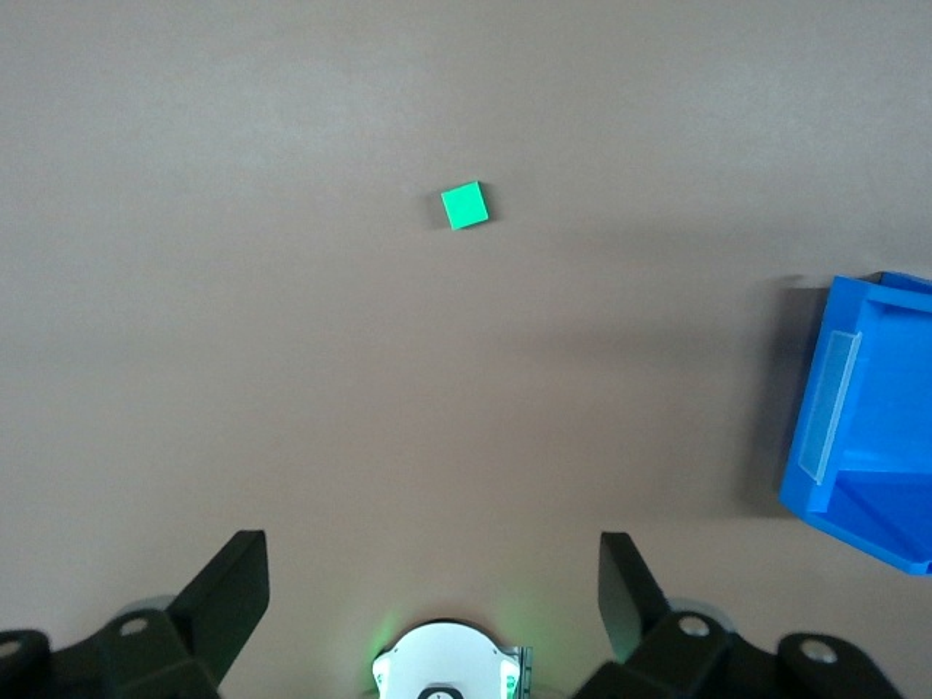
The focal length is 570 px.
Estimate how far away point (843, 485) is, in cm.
60.3
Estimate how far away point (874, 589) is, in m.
0.67
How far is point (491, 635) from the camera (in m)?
0.70
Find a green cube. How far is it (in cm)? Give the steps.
Pixel: (466, 206)
Opposite edges: (445, 213), (485, 199)
Size in pixels = √((485 - 445)² + (213 - 199)²) = 42 px
Physical size ≈ 3.8 cm
Distance from the camera = focal length · physical size / size in pixels = 570 · 3.8 / 42 = 51.6 cm
